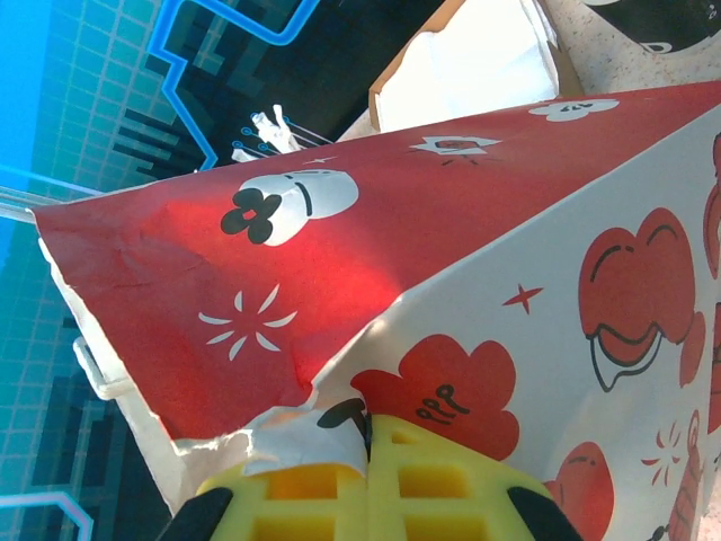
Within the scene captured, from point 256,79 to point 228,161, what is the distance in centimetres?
19.2

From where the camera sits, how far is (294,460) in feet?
0.234

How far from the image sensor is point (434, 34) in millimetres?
489

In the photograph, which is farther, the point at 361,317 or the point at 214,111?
the point at 214,111

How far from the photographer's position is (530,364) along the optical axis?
108 mm

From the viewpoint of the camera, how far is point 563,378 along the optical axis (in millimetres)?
113

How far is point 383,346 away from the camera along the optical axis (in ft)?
0.296

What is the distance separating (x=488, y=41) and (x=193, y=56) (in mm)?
397

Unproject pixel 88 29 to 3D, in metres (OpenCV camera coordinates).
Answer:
(-0.346, -0.310, 0.552)

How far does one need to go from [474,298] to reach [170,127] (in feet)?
2.397

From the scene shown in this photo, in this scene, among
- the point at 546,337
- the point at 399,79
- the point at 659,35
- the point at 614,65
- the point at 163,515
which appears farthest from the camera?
the point at 163,515

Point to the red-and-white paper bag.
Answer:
(338,282)

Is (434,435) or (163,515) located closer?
(434,435)

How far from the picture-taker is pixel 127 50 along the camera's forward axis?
57.9cm

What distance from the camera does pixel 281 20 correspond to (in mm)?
557

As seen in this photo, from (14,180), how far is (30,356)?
320mm

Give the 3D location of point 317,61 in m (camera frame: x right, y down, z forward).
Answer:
(-0.063, -0.299, 0.615)

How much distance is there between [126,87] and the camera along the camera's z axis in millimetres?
630
